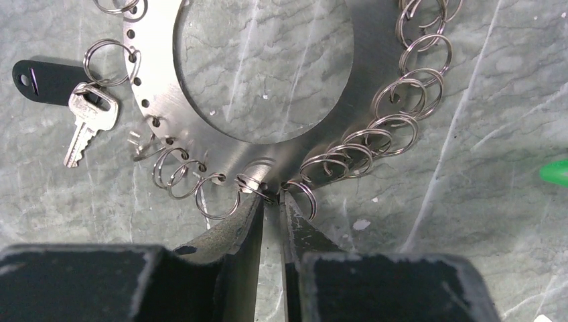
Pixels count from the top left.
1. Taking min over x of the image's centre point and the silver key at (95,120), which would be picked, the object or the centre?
the object
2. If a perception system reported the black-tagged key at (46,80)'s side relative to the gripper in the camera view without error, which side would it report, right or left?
left
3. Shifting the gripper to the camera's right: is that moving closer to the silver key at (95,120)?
no
